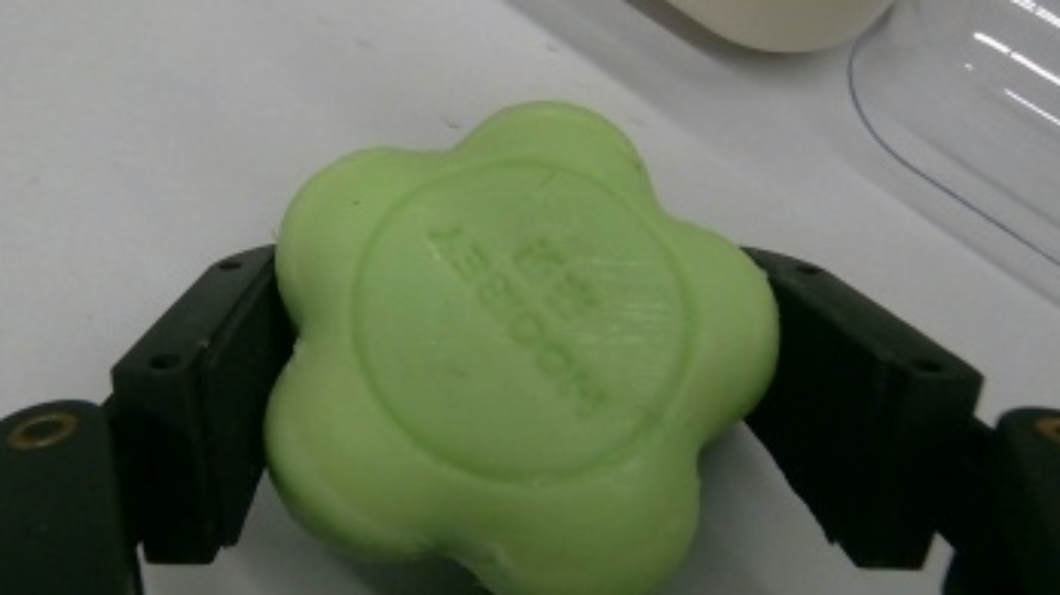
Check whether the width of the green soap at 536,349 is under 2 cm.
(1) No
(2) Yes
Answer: (1)
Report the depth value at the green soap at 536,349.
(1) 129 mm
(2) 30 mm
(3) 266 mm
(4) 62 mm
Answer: (4)
